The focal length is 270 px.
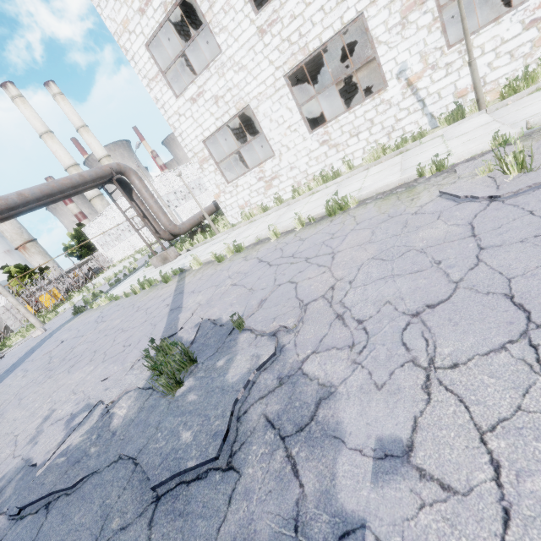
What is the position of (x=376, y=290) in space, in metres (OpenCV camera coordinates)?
(1.21, 0.23, 3.08)

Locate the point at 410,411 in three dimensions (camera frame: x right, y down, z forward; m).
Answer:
(0.93, 0.93, 1.79)

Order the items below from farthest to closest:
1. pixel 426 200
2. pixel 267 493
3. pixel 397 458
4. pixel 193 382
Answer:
pixel 426 200 → pixel 193 382 → pixel 267 493 → pixel 397 458

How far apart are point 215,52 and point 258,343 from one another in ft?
63.0

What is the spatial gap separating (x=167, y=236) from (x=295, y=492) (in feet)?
50.5

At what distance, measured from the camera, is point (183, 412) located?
2.93m

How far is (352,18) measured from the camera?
8016 millimetres

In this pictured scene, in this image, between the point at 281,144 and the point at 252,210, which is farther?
the point at 252,210

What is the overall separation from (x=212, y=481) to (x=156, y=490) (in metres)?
0.60

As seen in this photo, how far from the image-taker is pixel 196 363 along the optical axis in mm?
3781

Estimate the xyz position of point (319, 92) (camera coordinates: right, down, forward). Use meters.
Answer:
(1.72, -6.17, 9.38)

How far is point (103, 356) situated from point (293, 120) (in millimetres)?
9797

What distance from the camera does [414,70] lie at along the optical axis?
811 centimetres

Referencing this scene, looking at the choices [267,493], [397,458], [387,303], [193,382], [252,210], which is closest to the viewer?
[397,458]

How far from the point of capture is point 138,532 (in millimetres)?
2062

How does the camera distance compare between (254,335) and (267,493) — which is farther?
(254,335)

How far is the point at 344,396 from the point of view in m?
2.14

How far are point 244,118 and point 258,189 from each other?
631cm

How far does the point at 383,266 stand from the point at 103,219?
161 feet

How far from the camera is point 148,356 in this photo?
3.74 m

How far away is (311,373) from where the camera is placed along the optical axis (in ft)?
8.29

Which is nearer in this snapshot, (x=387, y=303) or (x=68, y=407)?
(x=387, y=303)

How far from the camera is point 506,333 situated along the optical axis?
6.23 ft
